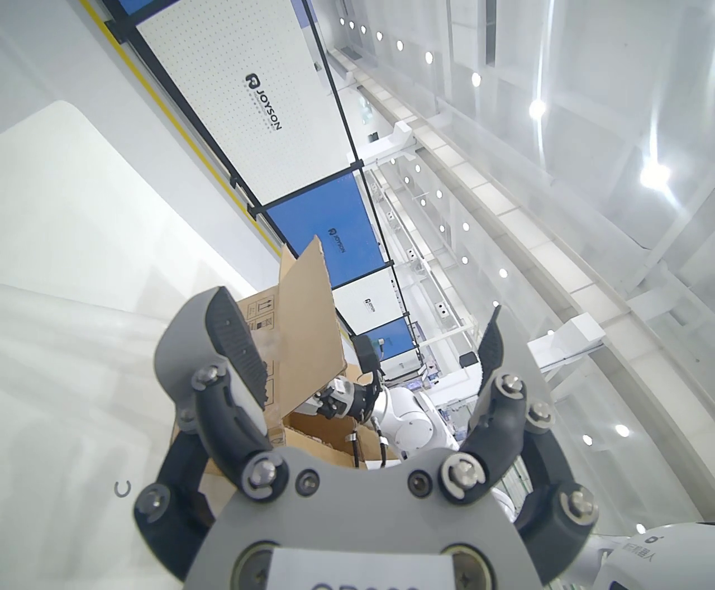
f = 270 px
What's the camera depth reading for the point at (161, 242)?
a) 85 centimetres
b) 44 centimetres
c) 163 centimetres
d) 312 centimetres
b)

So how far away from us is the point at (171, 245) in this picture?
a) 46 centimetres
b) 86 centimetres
a)

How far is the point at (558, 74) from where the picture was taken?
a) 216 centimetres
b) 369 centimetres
b)

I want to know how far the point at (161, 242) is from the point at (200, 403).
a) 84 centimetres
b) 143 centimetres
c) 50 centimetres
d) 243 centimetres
c)

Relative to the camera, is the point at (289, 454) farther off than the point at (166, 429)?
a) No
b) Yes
a)

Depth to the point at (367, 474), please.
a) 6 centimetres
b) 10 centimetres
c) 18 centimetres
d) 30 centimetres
a)

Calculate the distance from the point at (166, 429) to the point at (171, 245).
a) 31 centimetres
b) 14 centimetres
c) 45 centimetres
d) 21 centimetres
a)

